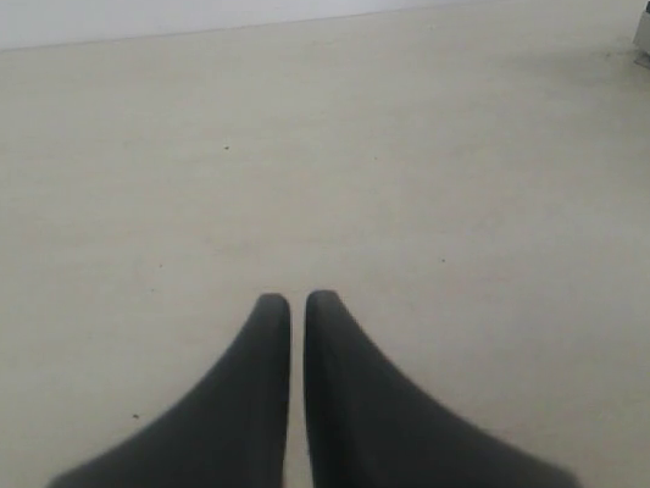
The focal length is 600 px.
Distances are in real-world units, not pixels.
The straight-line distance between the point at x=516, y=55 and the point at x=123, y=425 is 45.7 centimetres.
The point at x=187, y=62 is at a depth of 53.8 centimetres.
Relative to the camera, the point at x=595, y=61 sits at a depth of 54.1 centimetres.
